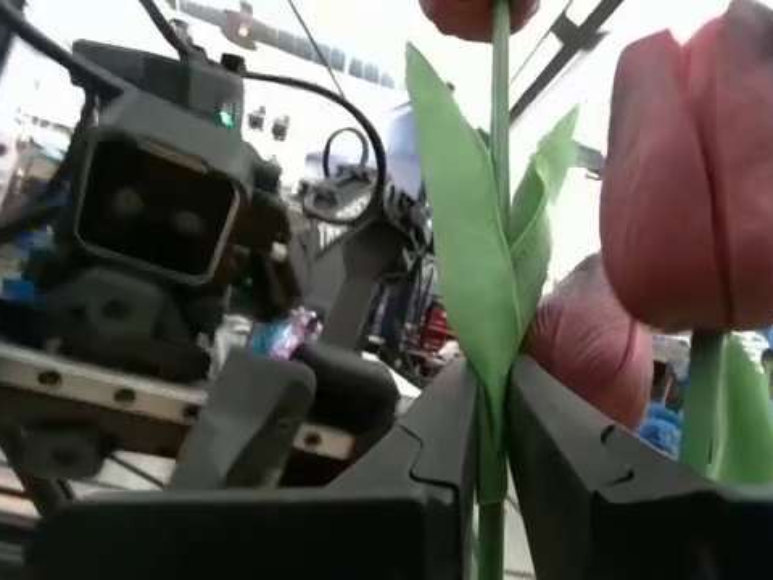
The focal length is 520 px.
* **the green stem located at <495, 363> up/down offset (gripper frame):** 0.8 centimeters up.
